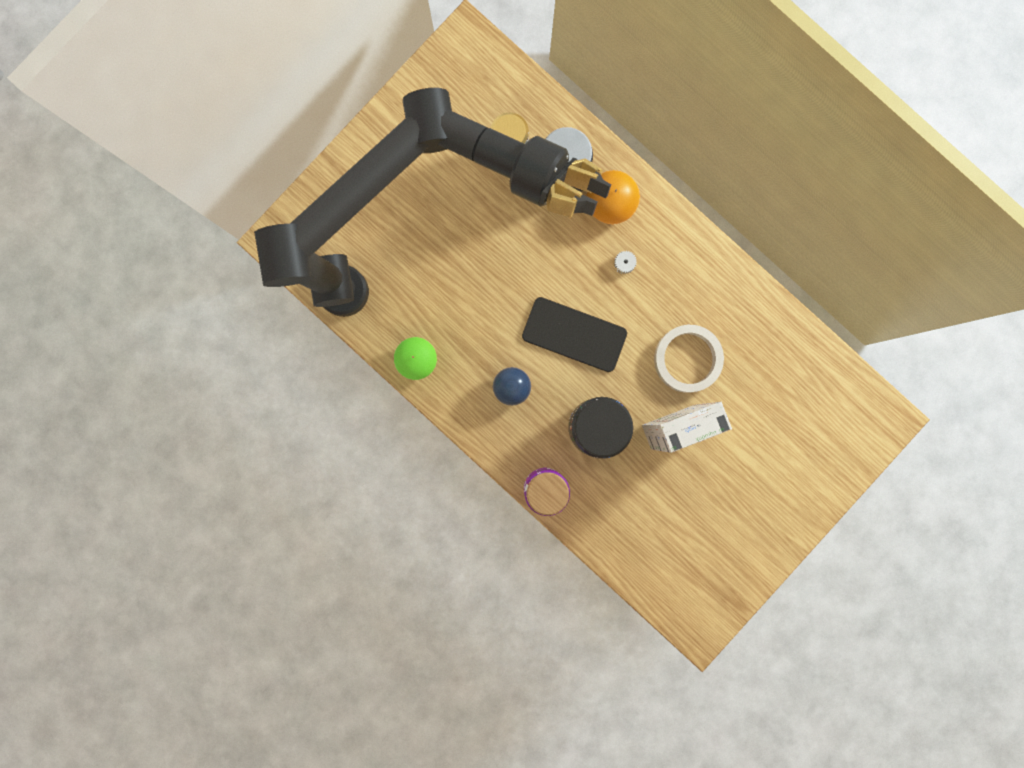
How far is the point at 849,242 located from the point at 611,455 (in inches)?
29.45

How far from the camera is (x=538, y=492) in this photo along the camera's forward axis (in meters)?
1.367

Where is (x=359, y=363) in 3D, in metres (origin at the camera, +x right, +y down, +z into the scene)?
(-0.343, -0.046, 2.242)

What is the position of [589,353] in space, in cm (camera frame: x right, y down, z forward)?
(11.5, -4.5, 148.3)

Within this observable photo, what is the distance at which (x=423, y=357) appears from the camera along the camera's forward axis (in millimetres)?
1435

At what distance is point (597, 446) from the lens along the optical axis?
1.384 meters

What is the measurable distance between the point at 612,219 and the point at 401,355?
0.364 meters

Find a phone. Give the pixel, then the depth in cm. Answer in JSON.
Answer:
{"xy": [574, 334], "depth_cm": 148.4}

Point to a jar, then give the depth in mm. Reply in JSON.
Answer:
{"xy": [601, 427], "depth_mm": 1385}

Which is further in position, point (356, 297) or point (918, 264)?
point (918, 264)

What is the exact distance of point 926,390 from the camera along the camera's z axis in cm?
224.1

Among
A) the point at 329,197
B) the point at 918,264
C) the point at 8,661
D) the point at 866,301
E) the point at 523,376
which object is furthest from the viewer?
the point at 8,661

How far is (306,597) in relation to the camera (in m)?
2.220

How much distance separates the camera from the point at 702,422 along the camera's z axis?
1.299 m

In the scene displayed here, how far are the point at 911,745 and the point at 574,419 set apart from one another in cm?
135.9

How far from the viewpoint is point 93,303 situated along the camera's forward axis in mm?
2247

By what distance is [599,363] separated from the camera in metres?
1.482

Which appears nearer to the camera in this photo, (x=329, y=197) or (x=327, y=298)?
(x=329, y=197)

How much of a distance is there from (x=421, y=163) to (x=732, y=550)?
2.435 feet
